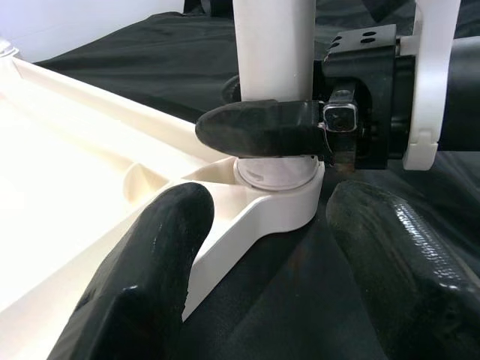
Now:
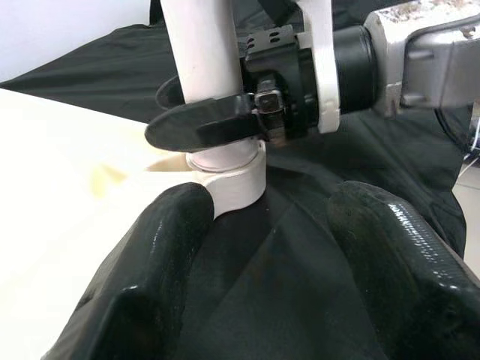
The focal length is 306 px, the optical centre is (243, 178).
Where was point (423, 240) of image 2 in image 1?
on the gripper
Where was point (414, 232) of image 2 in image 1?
on the gripper
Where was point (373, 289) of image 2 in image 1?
on the gripper
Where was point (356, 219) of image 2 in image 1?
on the gripper
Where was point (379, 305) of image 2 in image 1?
on the gripper
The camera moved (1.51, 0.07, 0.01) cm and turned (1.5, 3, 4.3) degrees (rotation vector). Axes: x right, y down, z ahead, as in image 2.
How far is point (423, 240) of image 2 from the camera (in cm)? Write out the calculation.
Match in image 1: it moves with the camera, so can't triangulate
Depth by eye ≈ 6.1 cm
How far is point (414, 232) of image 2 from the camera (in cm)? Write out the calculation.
Match in image 1: it moves with the camera, so can't triangulate
Depth by eye ≈ 6.2 cm
